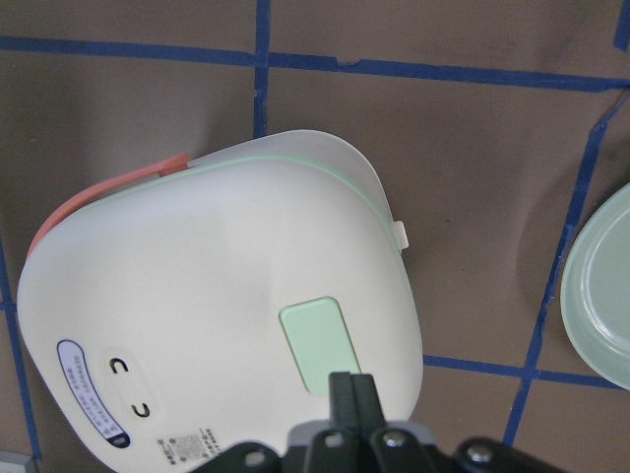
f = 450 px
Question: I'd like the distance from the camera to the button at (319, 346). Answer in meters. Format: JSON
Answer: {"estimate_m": 0.191}

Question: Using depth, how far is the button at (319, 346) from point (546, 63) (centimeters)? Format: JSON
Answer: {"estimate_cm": 25.4}

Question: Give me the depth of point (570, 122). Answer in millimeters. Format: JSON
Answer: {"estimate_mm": 320}

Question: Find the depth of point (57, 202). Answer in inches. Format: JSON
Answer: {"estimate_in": 15.5}

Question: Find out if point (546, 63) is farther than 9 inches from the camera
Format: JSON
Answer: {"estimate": true}

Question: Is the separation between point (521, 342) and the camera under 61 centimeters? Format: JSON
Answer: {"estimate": true}

